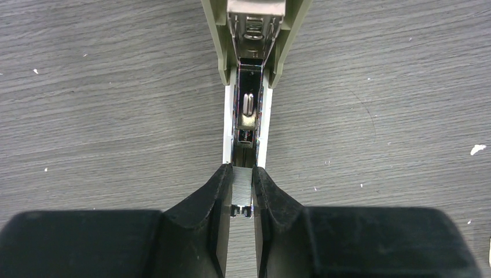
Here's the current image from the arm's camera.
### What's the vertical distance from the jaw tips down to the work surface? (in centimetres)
approximately 3.1 centimeters

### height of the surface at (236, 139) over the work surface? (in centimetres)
approximately 3.3 centimeters

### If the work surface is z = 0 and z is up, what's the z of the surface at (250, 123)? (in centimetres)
approximately 3.7 centimeters

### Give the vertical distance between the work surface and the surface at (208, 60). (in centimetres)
approximately 0.0 centimeters

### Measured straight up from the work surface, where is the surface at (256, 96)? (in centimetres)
approximately 3.7 centimeters

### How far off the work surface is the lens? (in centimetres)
approximately 16.7 centimeters

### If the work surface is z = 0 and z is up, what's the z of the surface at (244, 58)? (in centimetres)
approximately 3.9 centimeters

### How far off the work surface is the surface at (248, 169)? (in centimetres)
approximately 3.6 centimeters

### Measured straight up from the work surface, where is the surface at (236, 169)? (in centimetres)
approximately 3.6 centimeters

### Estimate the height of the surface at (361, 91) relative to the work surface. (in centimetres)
approximately 0.0 centimeters

